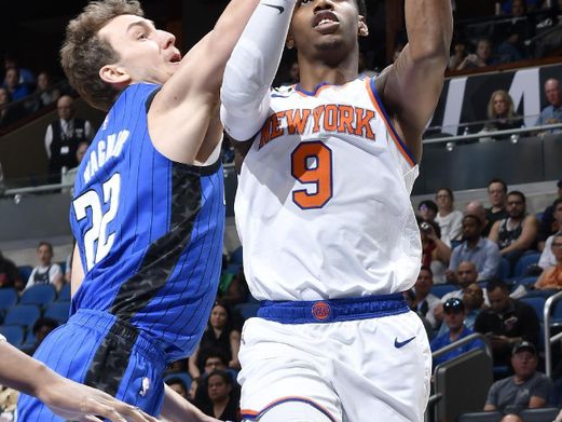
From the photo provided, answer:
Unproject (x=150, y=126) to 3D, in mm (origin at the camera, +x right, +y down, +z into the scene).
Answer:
(-417, -269, 4928)

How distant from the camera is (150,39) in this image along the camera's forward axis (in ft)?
17.7

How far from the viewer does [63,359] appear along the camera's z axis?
467 cm

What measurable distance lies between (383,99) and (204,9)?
19.1 m

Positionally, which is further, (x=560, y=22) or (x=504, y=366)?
(x=560, y=22)

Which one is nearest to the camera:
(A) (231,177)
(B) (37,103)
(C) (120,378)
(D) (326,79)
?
(C) (120,378)

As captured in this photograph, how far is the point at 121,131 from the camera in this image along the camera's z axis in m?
4.99

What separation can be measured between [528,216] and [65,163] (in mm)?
6638

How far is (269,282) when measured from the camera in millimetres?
5283

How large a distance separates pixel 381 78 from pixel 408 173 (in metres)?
0.35

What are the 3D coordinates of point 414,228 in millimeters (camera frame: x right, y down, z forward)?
(472, 61, 5442)

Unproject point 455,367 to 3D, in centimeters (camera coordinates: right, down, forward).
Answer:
(133, 119, 1177)

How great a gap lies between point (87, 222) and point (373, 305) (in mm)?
1003

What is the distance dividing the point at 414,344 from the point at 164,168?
1081 mm

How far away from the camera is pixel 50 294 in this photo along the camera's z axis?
16.4 metres

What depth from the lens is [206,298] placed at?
195 inches

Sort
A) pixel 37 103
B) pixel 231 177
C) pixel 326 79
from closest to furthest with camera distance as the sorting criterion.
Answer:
pixel 326 79, pixel 231 177, pixel 37 103

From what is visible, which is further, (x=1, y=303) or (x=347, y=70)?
(x=1, y=303)

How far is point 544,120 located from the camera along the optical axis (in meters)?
16.0

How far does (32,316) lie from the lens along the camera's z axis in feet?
52.4

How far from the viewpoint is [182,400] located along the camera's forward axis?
5227 millimetres

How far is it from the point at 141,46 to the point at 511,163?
10863 mm

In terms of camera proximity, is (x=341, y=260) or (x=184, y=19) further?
(x=184, y=19)
